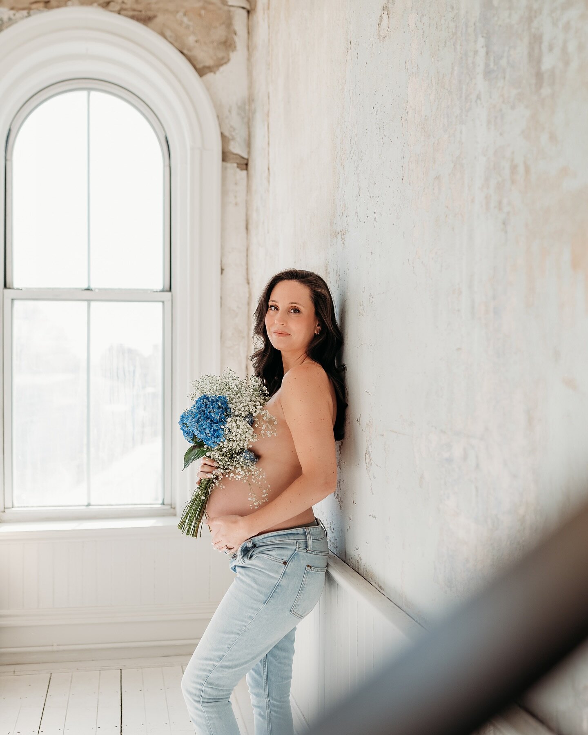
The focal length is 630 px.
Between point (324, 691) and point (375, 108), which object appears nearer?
point (375, 108)

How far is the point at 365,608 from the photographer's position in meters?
1.53

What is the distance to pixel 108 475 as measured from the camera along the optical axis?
143 inches

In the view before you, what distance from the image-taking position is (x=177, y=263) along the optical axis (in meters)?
3.59

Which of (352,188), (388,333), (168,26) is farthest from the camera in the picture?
(168,26)

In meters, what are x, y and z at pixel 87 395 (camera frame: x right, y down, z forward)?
(-1.19, 0.16, 3.61)

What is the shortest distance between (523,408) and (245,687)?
2.54 meters

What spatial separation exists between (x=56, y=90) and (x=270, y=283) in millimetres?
2387

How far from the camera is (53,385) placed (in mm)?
3576

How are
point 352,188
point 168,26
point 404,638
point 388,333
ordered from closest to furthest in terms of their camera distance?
point 404,638 < point 388,333 < point 352,188 < point 168,26

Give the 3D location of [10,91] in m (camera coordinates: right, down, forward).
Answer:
(-1.54, -1.50, 3.42)

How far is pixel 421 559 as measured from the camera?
132cm

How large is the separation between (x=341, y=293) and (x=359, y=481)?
580mm

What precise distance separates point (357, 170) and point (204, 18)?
92.4 inches

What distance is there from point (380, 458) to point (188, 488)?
216 centimetres

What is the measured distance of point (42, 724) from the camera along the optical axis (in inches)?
103

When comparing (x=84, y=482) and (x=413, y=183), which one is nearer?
(x=413, y=183)

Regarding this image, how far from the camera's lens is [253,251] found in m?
3.46

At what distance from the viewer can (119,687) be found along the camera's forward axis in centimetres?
298

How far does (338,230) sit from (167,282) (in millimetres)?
1952

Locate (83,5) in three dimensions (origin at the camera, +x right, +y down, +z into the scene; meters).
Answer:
(-1.14, -1.95, 3.38)

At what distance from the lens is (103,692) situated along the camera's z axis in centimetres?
292

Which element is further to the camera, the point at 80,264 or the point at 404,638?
the point at 80,264
